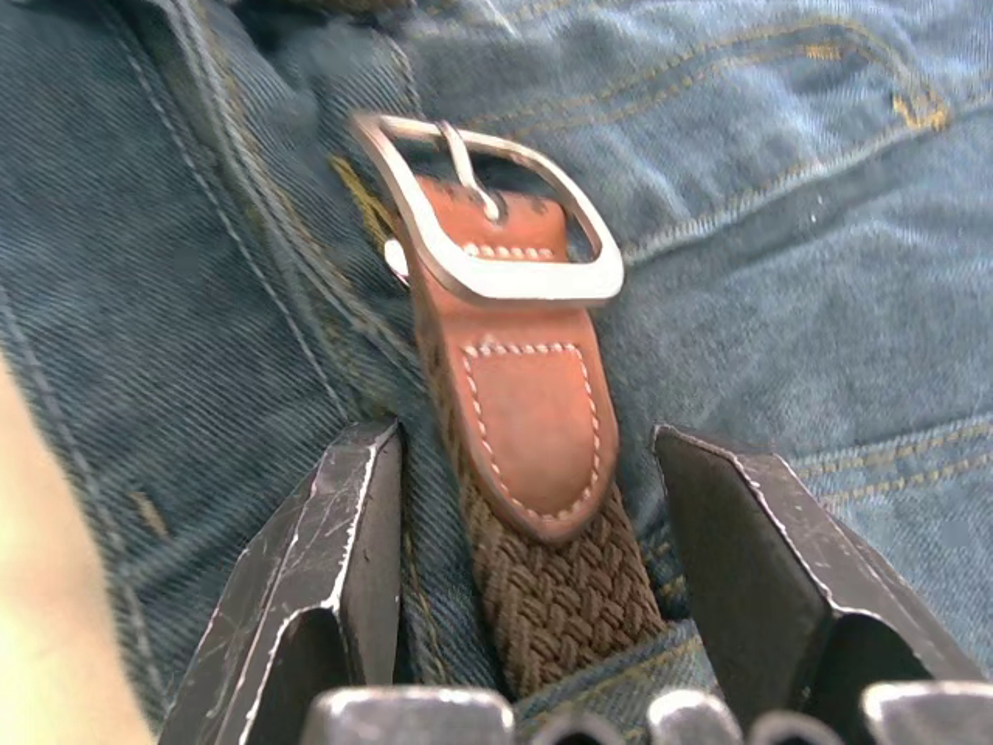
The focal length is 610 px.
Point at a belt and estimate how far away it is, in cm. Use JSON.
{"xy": [508, 345], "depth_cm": 9.7}
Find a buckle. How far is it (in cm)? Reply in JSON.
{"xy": [481, 280], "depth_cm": 9.3}
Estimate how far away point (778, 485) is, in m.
0.073
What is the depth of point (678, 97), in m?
0.136
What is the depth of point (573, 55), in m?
0.133
